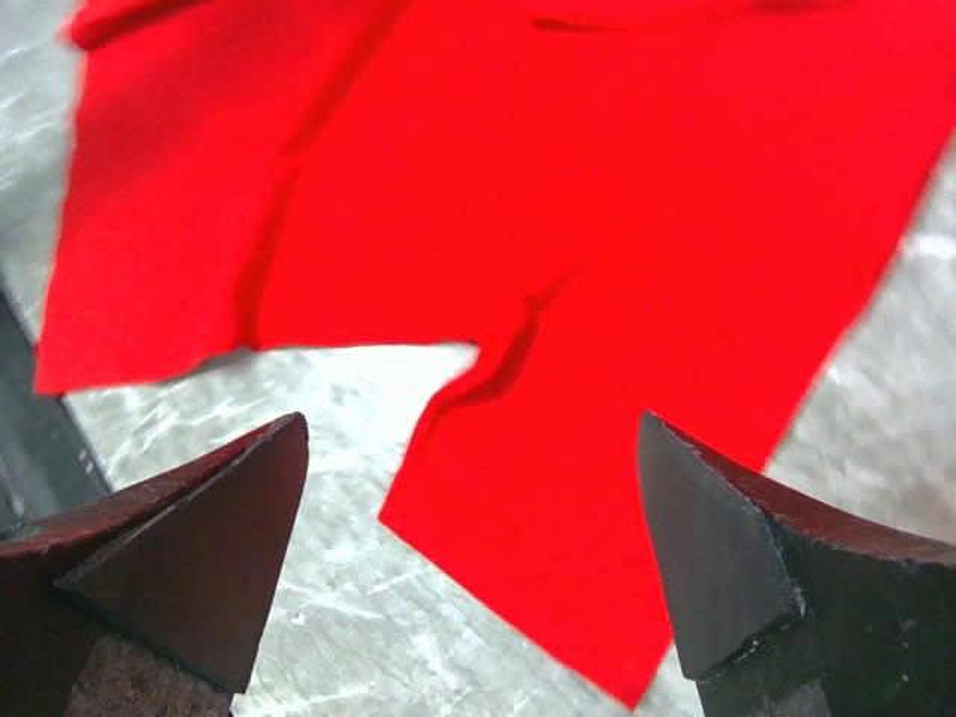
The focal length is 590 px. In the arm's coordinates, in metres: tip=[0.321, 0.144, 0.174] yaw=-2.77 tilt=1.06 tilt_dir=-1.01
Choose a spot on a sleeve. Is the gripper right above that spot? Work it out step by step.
Sleeve: pixel (598, 493)
Spot straight below the gripper: (581, 437)
Error right in the image ≈ 0.007 m
Error up in the image ≈ -0.029 m
Image right, in the arm's axes = (cos(yaw), sin(yaw)) = (cos(-2.77), sin(-2.77)) = (-0.932, -0.363)
Image up, in the arm's axes = (-sin(yaw), cos(yaw)) = (0.363, -0.932)
Move = error right × image right + error up × image up = 0.007 × (-0.932, -0.363) + (-0.029) × (0.363, -0.932) = (-0.017, 0.024) m
Goal = tip + move = (0.321, 0.144) + (-0.017, 0.024) = (0.304, 0.168) m
Distance to move = √((-0.017)² + 0.024²) = 0.029 m
Lined up (within 0.02 m)? 0.029 ≥ 0.02, so no
